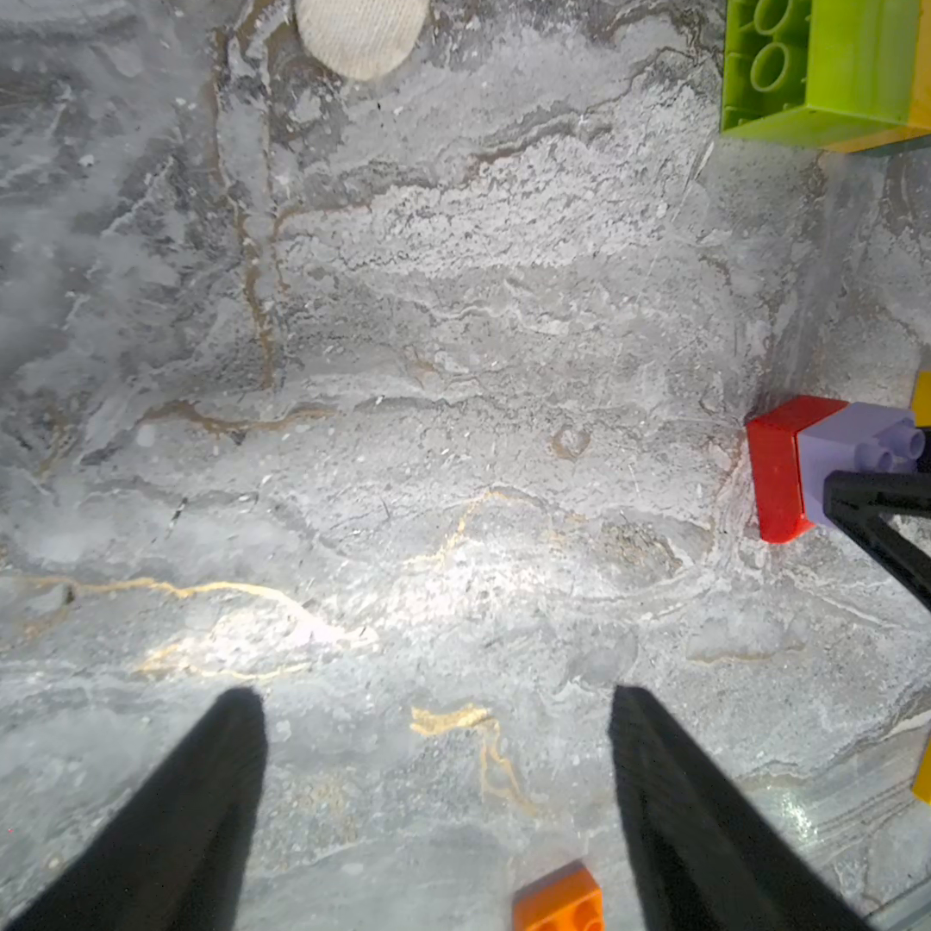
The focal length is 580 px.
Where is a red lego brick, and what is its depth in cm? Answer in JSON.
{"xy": [772, 432], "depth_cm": 21.1}
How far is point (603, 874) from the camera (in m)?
0.220
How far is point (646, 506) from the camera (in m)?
0.204
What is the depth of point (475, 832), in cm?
19.4
